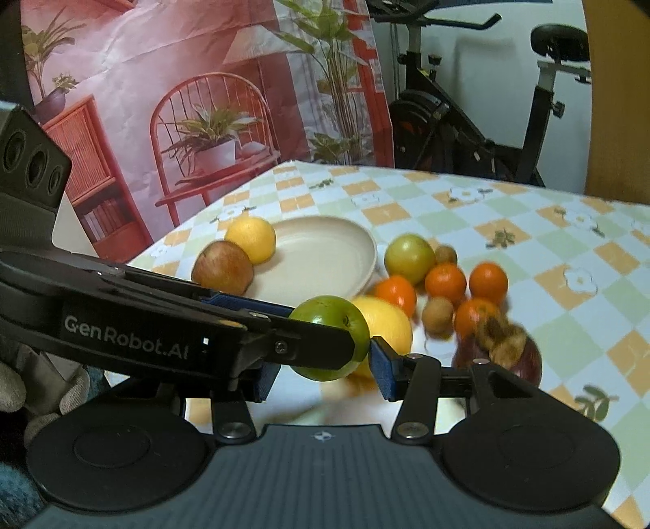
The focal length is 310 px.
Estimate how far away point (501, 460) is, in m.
0.041
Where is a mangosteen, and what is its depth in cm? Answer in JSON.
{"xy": [504, 350], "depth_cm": 14.1}
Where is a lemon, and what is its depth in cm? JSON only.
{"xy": [386, 322], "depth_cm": 19.0}
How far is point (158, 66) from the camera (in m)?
0.685
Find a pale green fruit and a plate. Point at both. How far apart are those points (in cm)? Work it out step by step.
Pale green fruit: pixel (408, 252), depth ≈ 26.1 cm
Plate: pixel (321, 252), depth ≈ 34.6 cm
Offset across the image ≈ 7.7 cm
Depth offset = 34.6 − 26.1 = 8.5 cm
Straight-line distance = √(offset across the image² + depth offset²) = √(7.7² + 8.5²) = 11.5 cm
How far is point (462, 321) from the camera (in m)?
0.207
